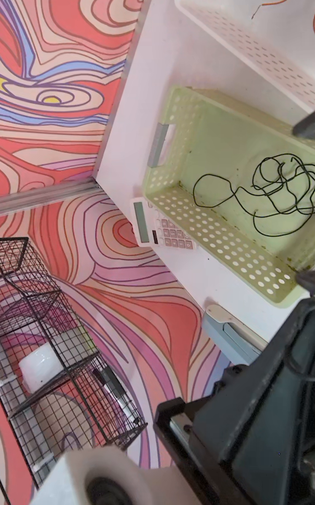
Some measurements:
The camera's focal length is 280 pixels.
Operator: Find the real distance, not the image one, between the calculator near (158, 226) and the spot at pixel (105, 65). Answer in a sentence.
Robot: The distance separating the calculator near (158, 226) and the spot at pixel (105, 65) is roughly 14.1 inches.
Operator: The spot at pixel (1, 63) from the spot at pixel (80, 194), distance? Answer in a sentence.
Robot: The distance of the spot at pixel (1, 63) from the spot at pixel (80, 194) is about 15.5 inches.
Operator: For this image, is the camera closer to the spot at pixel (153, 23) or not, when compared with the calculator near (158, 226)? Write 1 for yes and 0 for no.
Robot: 1
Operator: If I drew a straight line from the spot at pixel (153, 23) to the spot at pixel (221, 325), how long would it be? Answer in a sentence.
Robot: A string stretched from the spot at pixel (153, 23) to the spot at pixel (221, 325) would measure 22.8 inches.
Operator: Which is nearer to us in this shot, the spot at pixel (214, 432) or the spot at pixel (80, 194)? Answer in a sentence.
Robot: Of the spot at pixel (214, 432) and the spot at pixel (80, 194), the one in front from the camera's view is the spot at pixel (214, 432).
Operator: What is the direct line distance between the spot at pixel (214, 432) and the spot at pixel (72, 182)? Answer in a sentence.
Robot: In the real scene, the spot at pixel (214, 432) and the spot at pixel (72, 182) are separated by 29.3 inches, point to point.
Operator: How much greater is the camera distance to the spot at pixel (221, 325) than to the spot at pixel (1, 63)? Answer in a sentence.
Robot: Along the optical axis, the spot at pixel (221, 325) is offset behind the spot at pixel (1, 63) by 5.7 inches.
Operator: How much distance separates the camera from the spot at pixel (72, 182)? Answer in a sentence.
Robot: In this image, the depth of the spot at pixel (72, 182) is roughly 30.9 inches.
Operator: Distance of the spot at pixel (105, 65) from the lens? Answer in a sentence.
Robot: Seen from the camera, the spot at pixel (105, 65) lies at a depth of 21.3 inches.
